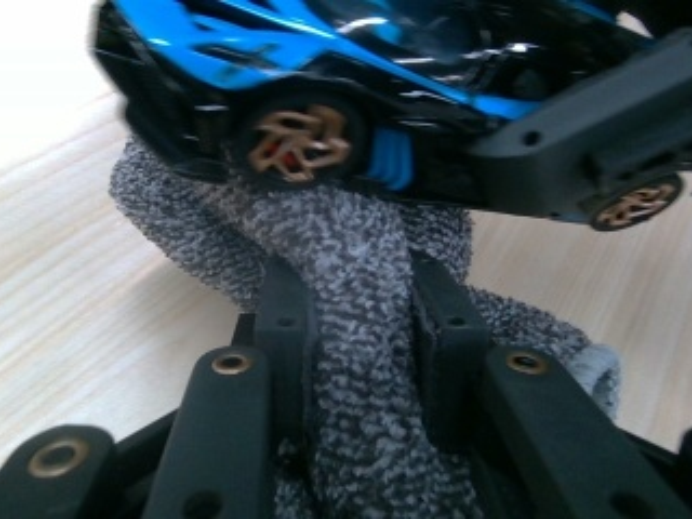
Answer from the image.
How distant is the spot at pixel <340, 308> from the spot at pixel <461, 403> in inches? A rough figure will do. Number only. Answer: 1
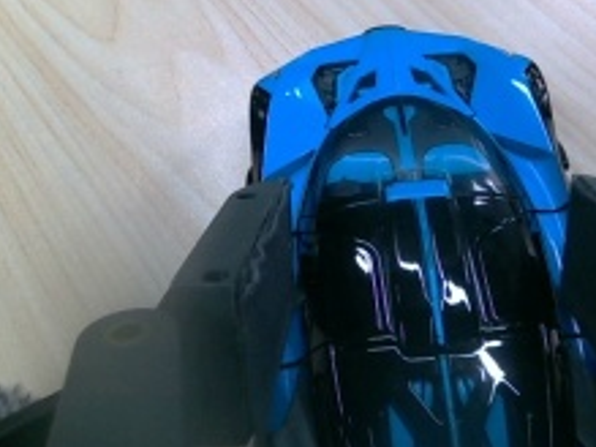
How distant is the spot at pixel <170, 271> from the spot at pixel <502, 320> in inches? A rough figure will do. Number only. Answer: 3
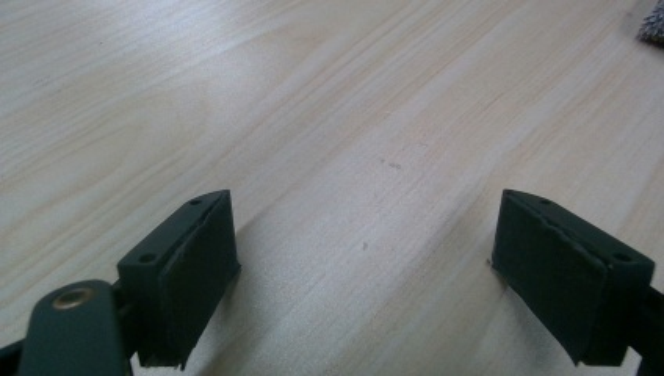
How distant is the spot at pixel <567, 43> from the spot at pixel <127, 119> in inches? A rough figure will do. Number only. Answer: 7
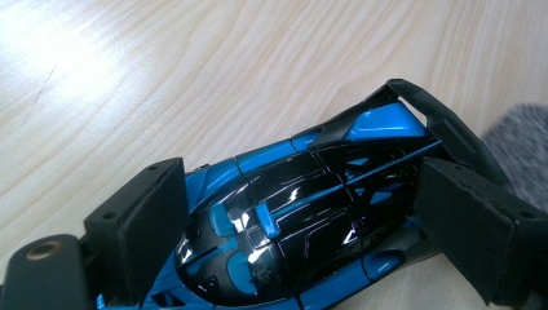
How distant is the spot at pixel <36, 175> from the spot at pixel <530, 195> in inches? A rough figure will do. Number only. Answer: 9
